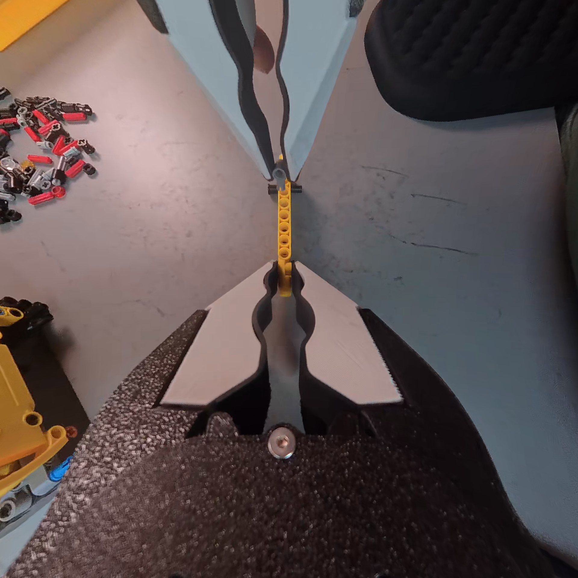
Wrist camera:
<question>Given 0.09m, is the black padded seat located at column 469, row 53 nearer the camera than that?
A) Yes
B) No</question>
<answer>B</answer>
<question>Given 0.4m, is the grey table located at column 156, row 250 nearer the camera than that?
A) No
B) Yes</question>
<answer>B</answer>
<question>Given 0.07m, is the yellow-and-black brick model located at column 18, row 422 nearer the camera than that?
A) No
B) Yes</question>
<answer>A</answer>
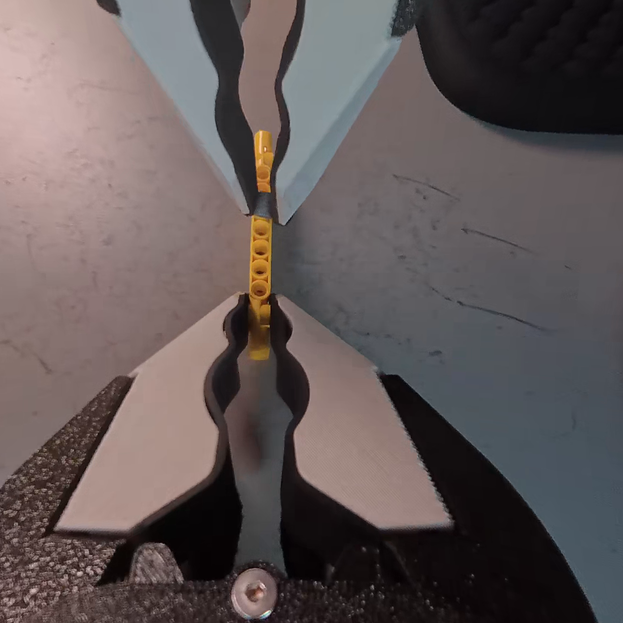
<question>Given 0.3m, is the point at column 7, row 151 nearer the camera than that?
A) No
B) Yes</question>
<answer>B</answer>
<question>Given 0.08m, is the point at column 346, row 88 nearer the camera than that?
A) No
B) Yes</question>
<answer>A</answer>
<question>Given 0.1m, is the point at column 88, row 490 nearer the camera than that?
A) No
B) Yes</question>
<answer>B</answer>
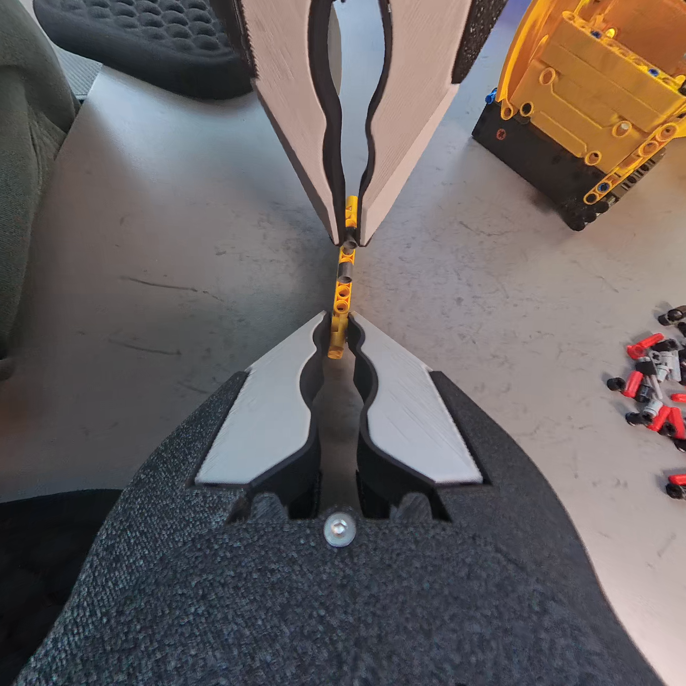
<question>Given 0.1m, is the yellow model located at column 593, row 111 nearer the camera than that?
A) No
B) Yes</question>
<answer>A</answer>
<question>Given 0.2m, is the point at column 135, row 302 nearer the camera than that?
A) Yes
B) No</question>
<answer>A</answer>
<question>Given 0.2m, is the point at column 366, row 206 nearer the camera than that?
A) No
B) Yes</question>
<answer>B</answer>
